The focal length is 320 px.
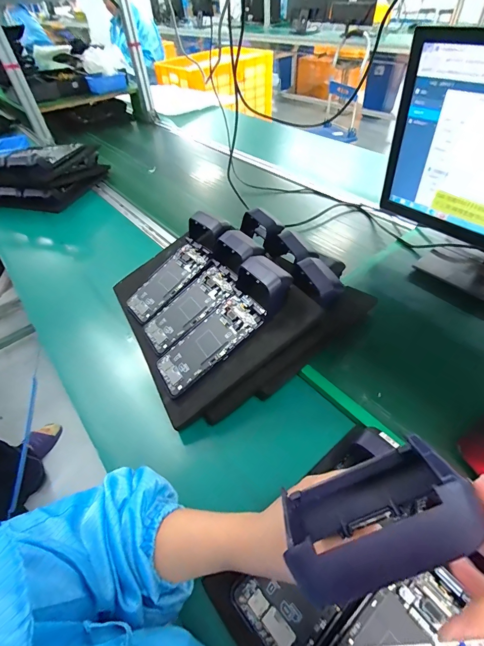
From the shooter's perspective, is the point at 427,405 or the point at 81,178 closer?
the point at 427,405

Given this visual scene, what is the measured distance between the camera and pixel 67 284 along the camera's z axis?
83.8 centimetres

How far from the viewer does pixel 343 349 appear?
485 millimetres

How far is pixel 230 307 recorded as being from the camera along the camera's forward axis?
46.1 centimetres

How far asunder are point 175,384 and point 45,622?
25.8 cm

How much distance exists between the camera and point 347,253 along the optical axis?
0.789 metres

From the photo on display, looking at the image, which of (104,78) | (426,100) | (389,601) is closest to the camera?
(389,601)

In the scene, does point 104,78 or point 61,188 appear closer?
point 61,188

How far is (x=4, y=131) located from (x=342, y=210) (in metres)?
1.529

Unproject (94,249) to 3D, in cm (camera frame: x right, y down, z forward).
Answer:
(-39.3, -19.5, 84.8)

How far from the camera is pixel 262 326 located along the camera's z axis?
428mm

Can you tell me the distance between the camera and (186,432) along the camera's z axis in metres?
0.431

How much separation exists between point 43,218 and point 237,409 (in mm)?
829

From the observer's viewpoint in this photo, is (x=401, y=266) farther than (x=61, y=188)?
No

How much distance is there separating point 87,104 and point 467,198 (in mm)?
1525

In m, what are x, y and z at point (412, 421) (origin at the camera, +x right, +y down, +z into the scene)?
(0.217, 0.126, 0.404)

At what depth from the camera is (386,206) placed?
0.626 meters

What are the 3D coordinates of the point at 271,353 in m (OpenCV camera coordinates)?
(0.038, 0.040, 0.415)

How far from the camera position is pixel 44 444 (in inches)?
46.47

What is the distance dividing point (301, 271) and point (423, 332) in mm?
226

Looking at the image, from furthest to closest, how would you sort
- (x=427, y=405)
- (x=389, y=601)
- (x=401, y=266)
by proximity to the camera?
1. (x=401, y=266)
2. (x=427, y=405)
3. (x=389, y=601)

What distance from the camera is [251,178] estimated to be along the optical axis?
1400mm

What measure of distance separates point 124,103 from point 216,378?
5.271 ft
